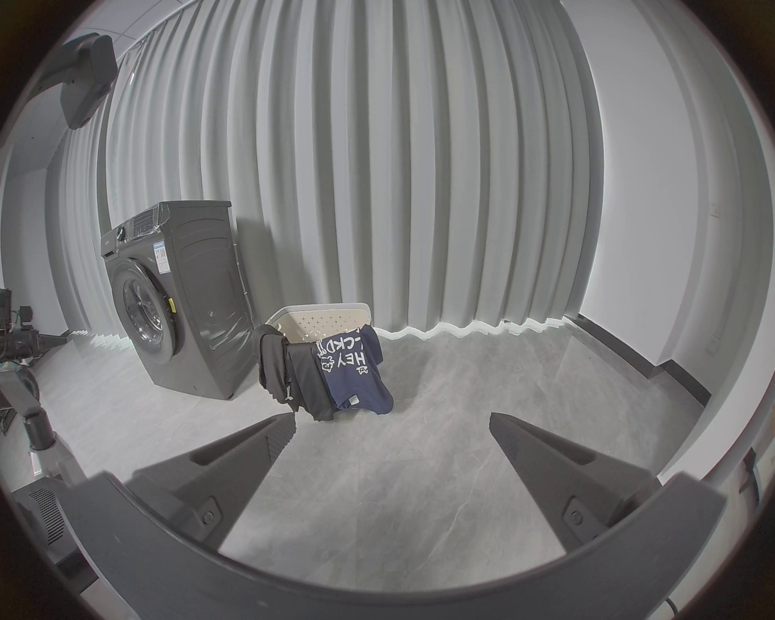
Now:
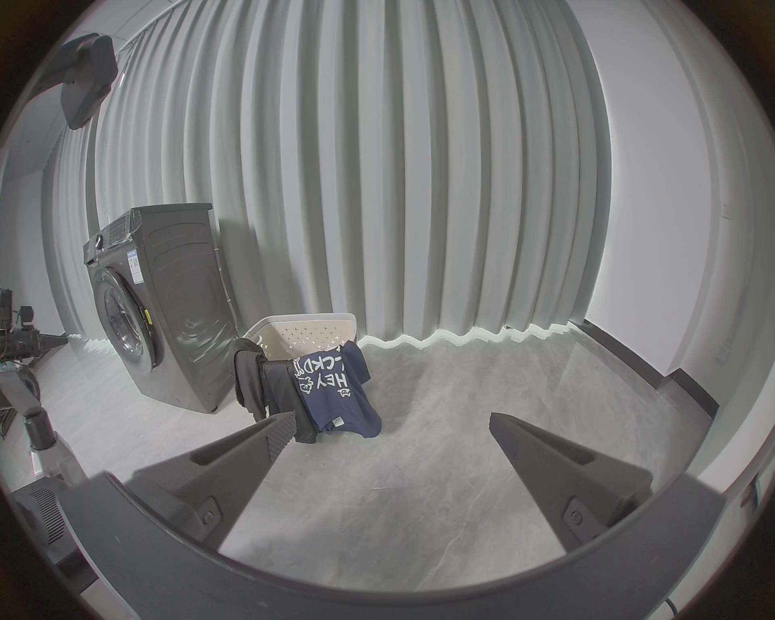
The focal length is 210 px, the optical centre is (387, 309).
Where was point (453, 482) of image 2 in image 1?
[459, 454]
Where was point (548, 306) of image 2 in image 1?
[544, 301]
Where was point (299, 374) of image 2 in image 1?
[322, 354]
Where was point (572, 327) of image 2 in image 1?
[567, 321]
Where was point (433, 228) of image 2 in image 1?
[436, 228]
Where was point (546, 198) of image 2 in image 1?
[540, 200]
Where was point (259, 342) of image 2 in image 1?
[279, 329]
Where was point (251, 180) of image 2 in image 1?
[268, 181]
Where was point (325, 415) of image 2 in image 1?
[343, 393]
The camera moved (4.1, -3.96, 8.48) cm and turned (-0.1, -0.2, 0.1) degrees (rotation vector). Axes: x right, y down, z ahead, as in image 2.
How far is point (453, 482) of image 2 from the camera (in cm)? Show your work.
In image 1: (459, 454)
Lens distortion: too large to triangulate
Depth by eye: about 49.1 cm
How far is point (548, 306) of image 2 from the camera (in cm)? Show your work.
In image 1: (544, 301)
Lens distortion: too large to triangulate
Depth by eye: about 114.2 cm
